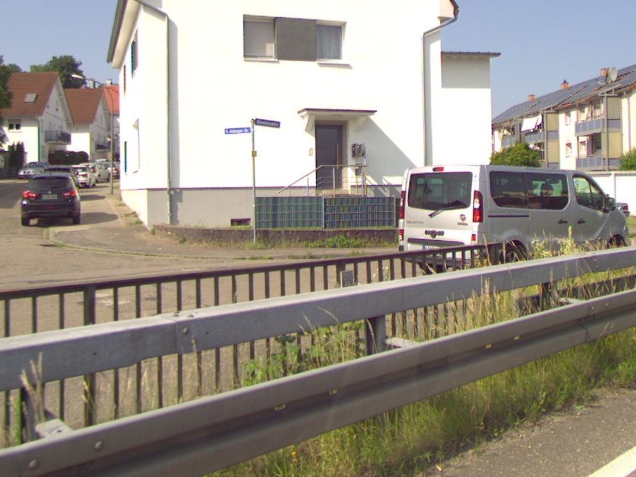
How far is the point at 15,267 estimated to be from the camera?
12183mm

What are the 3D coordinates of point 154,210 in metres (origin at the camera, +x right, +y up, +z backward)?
(-5.03, 0.81, -19.26)

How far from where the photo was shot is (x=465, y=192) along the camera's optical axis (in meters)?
10.2

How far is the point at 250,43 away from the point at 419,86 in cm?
614

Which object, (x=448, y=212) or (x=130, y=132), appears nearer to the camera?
(x=448, y=212)

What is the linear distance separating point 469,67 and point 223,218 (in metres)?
29.3

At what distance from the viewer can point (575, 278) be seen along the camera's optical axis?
21.3ft

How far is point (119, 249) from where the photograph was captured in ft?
50.4

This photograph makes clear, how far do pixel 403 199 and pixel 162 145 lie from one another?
33.5 ft

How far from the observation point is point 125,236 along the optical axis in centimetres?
1743

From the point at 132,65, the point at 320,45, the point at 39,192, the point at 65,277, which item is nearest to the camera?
the point at 65,277

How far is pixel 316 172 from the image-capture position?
2108 cm

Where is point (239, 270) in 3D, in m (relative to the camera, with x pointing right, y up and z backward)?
(-1.53, -0.60, -12.44)

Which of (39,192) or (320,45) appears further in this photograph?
(320,45)

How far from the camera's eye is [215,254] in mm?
14936

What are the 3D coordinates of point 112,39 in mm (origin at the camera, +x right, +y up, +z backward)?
(-8474, 7856, -25300)

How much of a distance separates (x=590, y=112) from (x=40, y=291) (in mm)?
49634

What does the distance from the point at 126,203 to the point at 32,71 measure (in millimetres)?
52905

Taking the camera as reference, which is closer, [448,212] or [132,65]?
[448,212]

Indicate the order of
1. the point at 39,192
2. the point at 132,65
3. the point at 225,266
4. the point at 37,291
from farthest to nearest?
1. the point at 132,65
2. the point at 39,192
3. the point at 225,266
4. the point at 37,291

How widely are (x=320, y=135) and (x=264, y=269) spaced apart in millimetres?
9624

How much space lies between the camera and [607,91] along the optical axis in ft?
151

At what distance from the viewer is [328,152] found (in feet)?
78.5
